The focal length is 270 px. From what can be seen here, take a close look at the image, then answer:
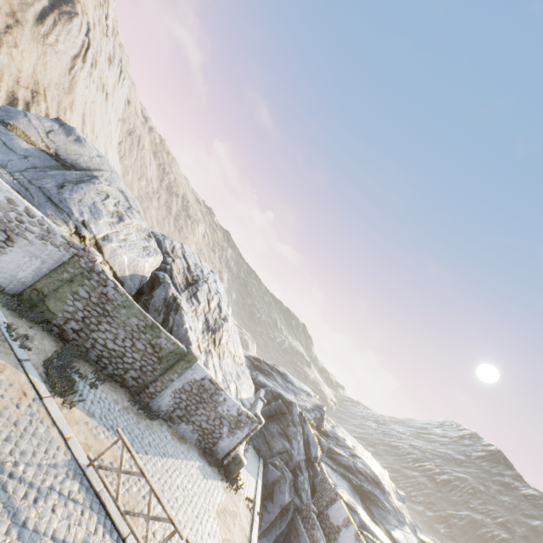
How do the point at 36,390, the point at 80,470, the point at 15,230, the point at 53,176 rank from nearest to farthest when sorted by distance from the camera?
the point at 80,470 < the point at 36,390 < the point at 15,230 < the point at 53,176

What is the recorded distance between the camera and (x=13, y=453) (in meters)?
6.45

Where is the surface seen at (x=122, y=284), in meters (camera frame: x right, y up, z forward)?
(-7.76, -0.69, 14.16)

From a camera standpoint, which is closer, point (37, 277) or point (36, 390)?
point (36, 390)

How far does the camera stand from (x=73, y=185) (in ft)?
40.4

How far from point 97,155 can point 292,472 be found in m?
26.4

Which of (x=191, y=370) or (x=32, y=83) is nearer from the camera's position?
(x=191, y=370)

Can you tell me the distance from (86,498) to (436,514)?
10679 centimetres

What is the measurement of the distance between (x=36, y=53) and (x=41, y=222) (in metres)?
26.6

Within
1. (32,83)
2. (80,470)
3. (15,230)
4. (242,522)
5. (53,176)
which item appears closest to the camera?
(80,470)

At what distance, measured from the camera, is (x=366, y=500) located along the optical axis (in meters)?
27.8

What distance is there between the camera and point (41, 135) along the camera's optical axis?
42.5ft

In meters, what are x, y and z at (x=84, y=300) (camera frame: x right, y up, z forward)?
(-7.62, -1.19, 11.05)

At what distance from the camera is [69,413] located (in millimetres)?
8719

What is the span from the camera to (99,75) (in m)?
36.4

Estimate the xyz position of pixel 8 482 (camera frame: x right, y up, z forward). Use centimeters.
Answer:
(-577, -461, 594)

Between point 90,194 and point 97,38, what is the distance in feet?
122

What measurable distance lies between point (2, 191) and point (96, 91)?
119 ft

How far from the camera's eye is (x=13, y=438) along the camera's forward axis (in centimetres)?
671

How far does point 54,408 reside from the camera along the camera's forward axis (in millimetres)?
8281

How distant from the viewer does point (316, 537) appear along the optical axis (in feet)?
59.4

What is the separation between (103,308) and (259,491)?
569 inches
